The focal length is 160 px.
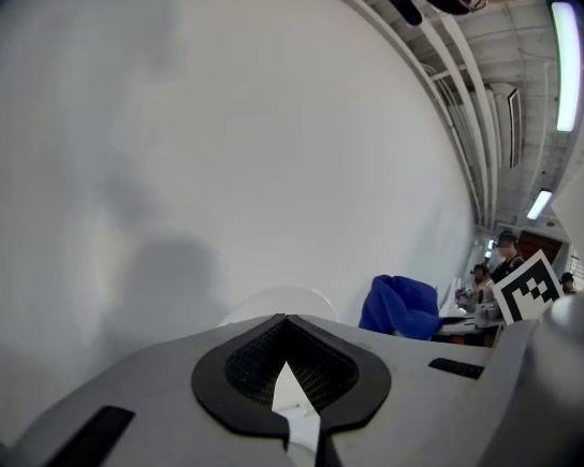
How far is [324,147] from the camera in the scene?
64.4 cm

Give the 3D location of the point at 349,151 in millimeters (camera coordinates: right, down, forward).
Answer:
(274, -386, 707)

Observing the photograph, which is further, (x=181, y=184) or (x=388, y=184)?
(x=388, y=184)

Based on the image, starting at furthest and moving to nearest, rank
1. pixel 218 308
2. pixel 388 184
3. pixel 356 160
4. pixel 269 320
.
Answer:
1. pixel 388 184
2. pixel 356 160
3. pixel 218 308
4. pixel 269 320

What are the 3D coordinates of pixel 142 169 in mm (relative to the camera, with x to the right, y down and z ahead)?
(-467, -207, 374)

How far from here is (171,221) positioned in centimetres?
45.3

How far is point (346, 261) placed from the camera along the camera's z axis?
0.84m

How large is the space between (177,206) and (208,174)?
0.15 m

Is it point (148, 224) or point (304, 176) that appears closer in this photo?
point (148, 224)

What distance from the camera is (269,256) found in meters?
0.64

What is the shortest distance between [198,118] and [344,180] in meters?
0.64

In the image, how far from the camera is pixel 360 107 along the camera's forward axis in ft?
2.25

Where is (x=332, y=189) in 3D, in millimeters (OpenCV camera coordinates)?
(180, -196, 704)

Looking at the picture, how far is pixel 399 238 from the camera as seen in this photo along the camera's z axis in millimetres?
1064

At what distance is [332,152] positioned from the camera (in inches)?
26.22

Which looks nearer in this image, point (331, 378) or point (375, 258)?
point (331, 378)

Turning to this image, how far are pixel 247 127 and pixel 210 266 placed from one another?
1.693ft

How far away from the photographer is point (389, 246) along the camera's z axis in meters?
1.01

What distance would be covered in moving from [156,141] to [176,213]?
0.25 metres

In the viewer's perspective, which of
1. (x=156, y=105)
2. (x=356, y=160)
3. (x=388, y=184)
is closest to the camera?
(x=156, y=105)

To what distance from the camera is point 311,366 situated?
0.252ft

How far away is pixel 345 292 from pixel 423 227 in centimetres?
100.0

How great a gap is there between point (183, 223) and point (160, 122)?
34.4cm
